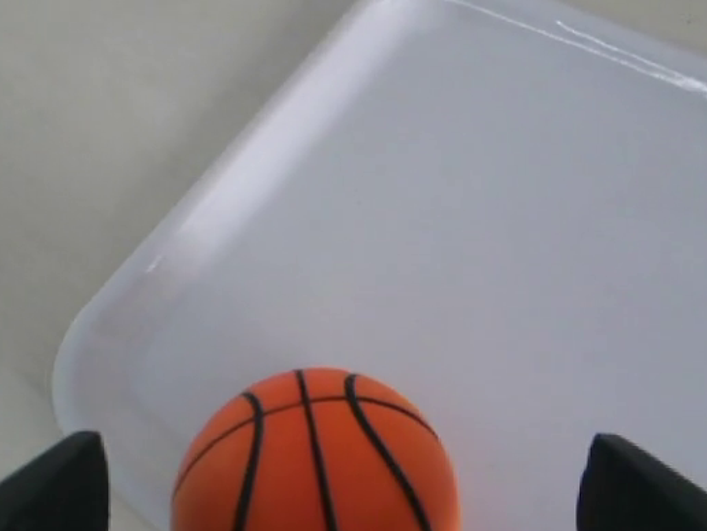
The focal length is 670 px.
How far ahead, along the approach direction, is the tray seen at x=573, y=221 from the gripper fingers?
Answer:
Approximately 8.2 cm.
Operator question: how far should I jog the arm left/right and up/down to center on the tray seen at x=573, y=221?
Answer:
Move the gripper 6.3 cm right and 2.7 cm up.
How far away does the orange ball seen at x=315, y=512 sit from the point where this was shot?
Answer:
Looks like 11.5 cm.
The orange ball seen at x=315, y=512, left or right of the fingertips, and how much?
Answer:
Should be 0.6 cm left.
